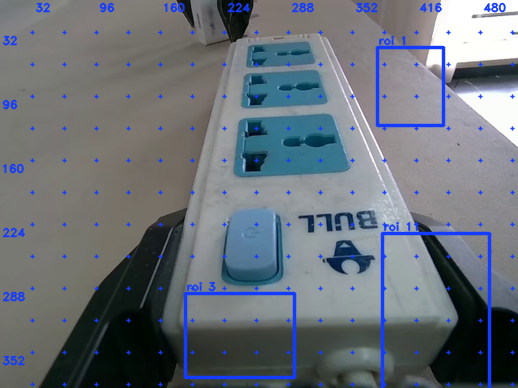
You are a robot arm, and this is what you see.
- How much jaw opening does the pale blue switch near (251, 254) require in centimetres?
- To grasp the pale blue switch near (251, 254), the gripper must open about 1.0 centimetres.
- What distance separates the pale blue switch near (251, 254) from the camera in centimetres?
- The camera is separated from the pale blue switch near (251, 254) by 6.3 centimetres.
